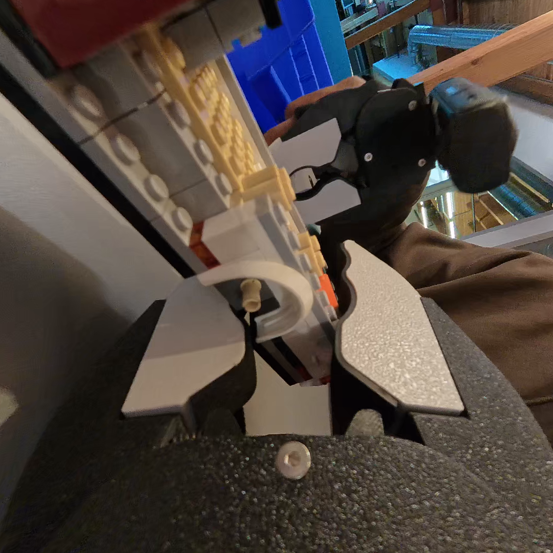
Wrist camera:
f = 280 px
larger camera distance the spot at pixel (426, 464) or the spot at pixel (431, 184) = spot at pixel (431, 184)
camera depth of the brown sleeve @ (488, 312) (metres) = 0.297
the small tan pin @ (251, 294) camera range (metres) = 0.074
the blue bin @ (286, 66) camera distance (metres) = 0.463
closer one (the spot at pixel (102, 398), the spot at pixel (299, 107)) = spot at pixel (102, 398)
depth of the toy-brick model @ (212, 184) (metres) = 0.060
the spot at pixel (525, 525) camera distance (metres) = 0.044
